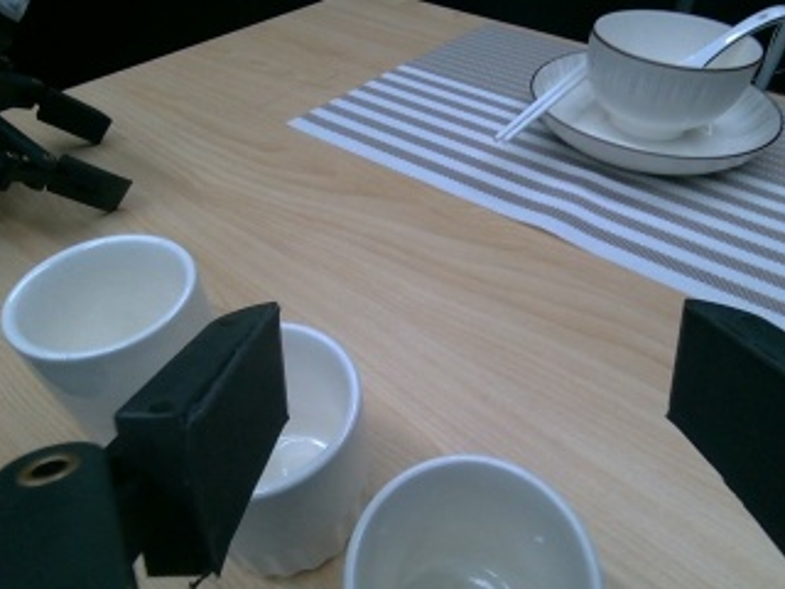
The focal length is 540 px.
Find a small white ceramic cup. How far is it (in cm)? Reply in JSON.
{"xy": [106, 310], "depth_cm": 21.6}
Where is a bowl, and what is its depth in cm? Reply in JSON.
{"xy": [661, 96], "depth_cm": 34.9}
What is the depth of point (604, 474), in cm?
21.9
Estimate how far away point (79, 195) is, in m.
0.314
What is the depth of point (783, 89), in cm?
197.3
